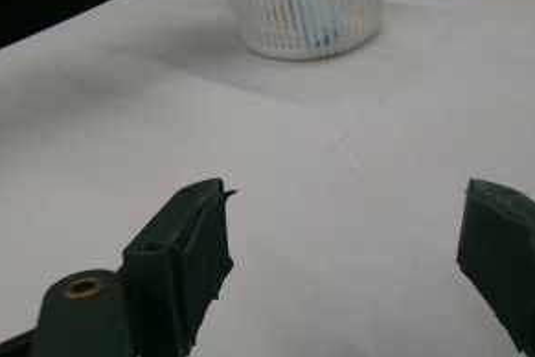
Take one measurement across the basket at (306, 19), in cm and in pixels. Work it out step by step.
Physical size: about 11.9 cm
Opposite edges: (234, 18), (381, 18)
Size in the image = 381 - 234 = 147 px
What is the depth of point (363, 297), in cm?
15.5
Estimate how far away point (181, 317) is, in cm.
7.3
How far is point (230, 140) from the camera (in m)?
0.249
